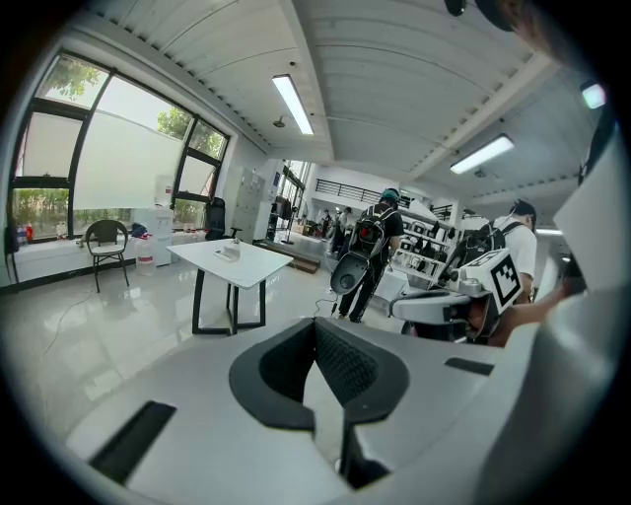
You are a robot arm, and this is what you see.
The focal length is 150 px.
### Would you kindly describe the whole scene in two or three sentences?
This is a fisheye view of a bright indoor workspace with a glossy pale floor, a white ceiling and large dark-framed windows on the left. A white table with dark legs stands near the middle, with a dark chair by the windows, and people wearing caps and backpack-like gear are on the right. The grey and black parts of a gripper fill the foreground.

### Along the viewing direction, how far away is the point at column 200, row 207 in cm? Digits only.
275

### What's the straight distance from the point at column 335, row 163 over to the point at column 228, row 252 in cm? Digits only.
358

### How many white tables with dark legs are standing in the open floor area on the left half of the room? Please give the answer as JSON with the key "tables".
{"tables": 1}

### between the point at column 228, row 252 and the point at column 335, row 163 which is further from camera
point at column 335, row 163

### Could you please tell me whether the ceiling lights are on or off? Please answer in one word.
On

